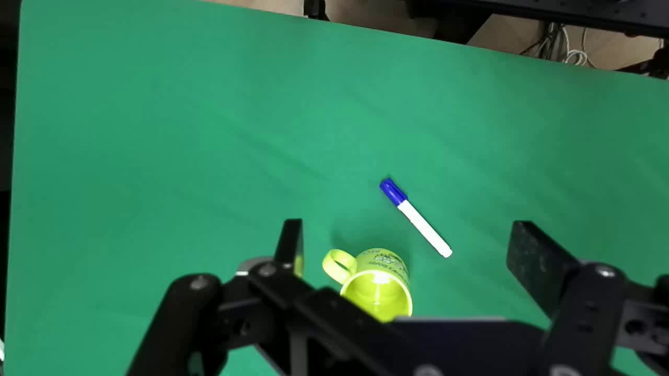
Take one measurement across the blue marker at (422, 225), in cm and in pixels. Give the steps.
Real size ≈ 13.4 cm
Opposite edges: (382, 180), (449, 255)
Apparent size = sqrt((449 - 382)^2 + (255 - 180)^2) = 101 px
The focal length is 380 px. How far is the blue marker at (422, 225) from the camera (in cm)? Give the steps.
Distance from the camera = focal length * real size / apparent size = 380 * 13.4 / 101 = 50.4 cm
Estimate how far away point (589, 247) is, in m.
0.49
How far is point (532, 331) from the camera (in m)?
0.09
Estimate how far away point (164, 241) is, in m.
0.58
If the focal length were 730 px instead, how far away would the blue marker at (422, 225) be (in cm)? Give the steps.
Distance from the camera = focal length * real size / apparent size = 730 * 13.4 / 101 = 96.9 cm
